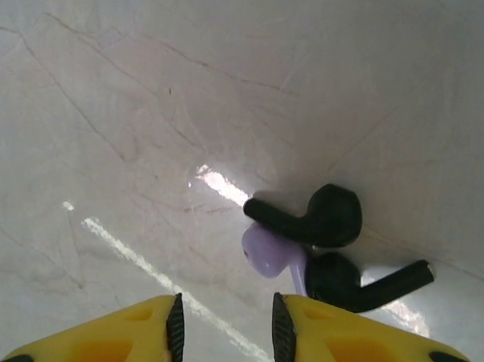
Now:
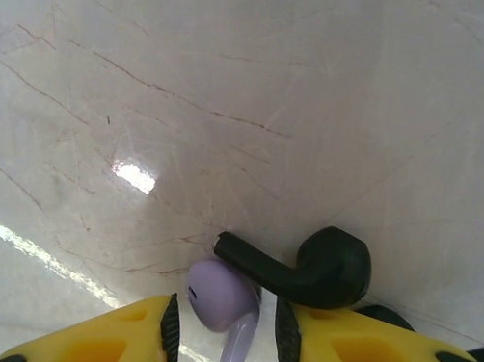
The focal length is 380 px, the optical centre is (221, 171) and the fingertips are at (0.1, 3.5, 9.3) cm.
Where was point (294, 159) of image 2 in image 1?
[303, 113]
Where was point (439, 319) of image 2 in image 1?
[437, 253]
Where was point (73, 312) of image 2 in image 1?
[145, 246]
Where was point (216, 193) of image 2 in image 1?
[247, 144]
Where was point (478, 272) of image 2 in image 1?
[468, 208]
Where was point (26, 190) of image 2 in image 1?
[115, 147]
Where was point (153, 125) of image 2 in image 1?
[200, 92]
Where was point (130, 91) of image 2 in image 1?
[184, 68]
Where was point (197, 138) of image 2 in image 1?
[231, 100]
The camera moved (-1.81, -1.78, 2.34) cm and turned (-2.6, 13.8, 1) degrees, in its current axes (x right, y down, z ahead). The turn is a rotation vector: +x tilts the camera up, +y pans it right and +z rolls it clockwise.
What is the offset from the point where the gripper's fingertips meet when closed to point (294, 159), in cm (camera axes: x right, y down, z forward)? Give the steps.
In image 1: (303, 113)
Lens distortion: small
Corrected for the turn = (303, 113) rotated by (2.6, -13.8, -1) degrees = (209, 96)
Shift in x = 209 - 294 = -85 px
Pixels from centre = 209 - 221 = -12 px
Depth = (focal length * move right - pixels from centre * move ahead) / shift = (380 * (-1.81) - (-12) * 2.34) / (-85) = (-687.8 - (-28.08)) / (-85) = -659.72 / (-85) = 7.8 cm
Right of the camera = (x - centre x) * depth / focal length = (294 - 221) * 7.8 / 380 = 1.5 cm
Down from the camera = (y - centre y) * depth / focal length = (159 - 171) * 7.8 / 380 = -0.2 cm
Offset = (right, down, depth) - fingertips = (1.5, -0.2, 7.8) - (0.1, 3.5, 9.3) = (1.4, -3.7, -1.5) cm
Is that point where the fingertips would close? no
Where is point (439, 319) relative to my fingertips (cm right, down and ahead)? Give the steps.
In image 1: (437, 253)
Lens distortion: small
Corrected for the turn = (437, 253) rotated by (2.6, -13.8, -1) degrees = (329, 225)
Shift in x = 329 - 439 = -110 px
Pixels from centre = 329 - 221 = 108 px
Depth = (focal length * move right - pixels from centre * move ahead) / shift = (380 * (-1.81) - 108 * 2.34) / (-110) = (-687.8 - 252.72) / (-110) = -940.52 / (-110) = 8.6 cm
Right of the camera = (x - centre x) * depth / focal length = (439 - 221) * 8.6 / 380 = 4.9 cm
Down from the camera = (y - centre y) * depth / focal length = (319 - 171) * 8.6 / 380 = 3.3 cm
Offset = (right, down, depth) - fingertips = (4.9, 3.3, 8.6) - (0.1, 3.5, 9.3) = (4.8, -0.2, -0.7) cm
Is that point where the fingertips would close? maybe
